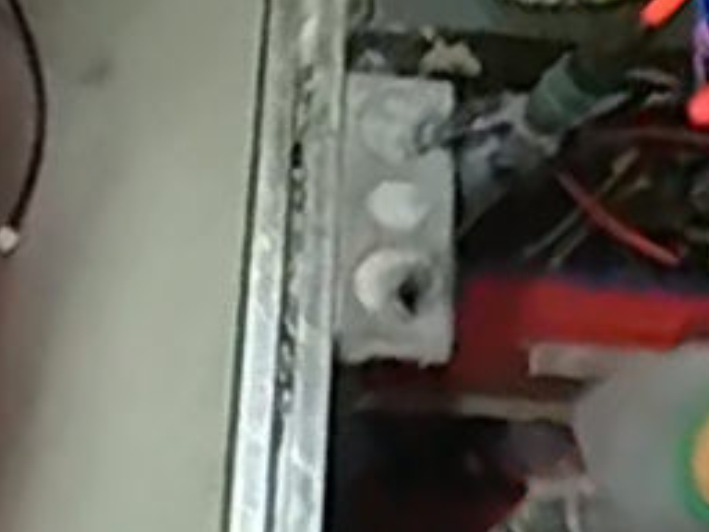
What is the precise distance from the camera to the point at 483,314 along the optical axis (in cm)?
120.1

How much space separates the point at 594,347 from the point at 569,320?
2.5cm

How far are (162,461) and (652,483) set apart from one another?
0.770 feet

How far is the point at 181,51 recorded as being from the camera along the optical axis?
867 millimetres

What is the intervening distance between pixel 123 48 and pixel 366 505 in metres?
0.66

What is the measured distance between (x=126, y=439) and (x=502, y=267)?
1.523 ft

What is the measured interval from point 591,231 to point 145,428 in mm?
474

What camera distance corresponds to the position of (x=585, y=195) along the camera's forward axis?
45.84 inches

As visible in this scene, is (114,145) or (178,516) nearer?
(178,516)

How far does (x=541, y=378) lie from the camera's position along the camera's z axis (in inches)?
47.68

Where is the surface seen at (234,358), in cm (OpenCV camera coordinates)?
(-5.4, 4.2, 79.1)

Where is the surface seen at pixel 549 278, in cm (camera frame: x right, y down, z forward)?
(13.0, 0.8, 116.2)

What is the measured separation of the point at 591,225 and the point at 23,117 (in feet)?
1.49

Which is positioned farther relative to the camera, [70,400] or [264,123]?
[264,123]

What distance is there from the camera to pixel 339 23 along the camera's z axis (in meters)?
0.89

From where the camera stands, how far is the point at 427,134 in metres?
0.87

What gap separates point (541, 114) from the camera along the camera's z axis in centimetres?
82.9

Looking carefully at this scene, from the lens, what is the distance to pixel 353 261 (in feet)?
2.69

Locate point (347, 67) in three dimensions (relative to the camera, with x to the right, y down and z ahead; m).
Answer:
(-0.003, -0.100, 0.883)

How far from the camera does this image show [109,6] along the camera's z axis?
86.9 cm
